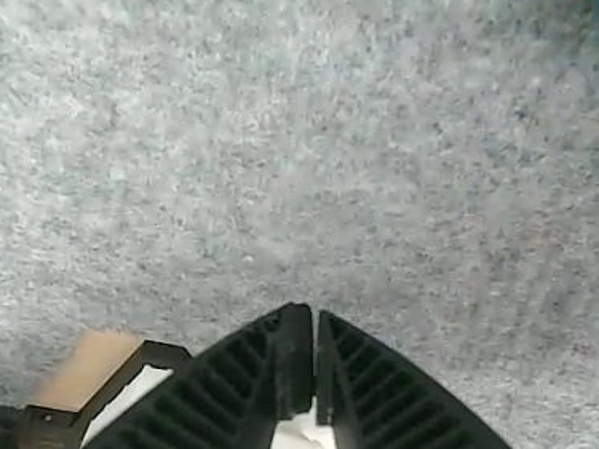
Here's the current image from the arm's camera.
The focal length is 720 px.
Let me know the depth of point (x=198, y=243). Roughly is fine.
21 centimetres
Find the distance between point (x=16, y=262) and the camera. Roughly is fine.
23 centimetres
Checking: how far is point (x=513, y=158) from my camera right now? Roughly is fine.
17 centimetres
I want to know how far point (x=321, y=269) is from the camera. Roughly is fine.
21 centimetres
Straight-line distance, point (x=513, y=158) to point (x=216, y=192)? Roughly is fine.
8 centimetres
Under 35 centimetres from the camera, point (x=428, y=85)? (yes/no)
Yes
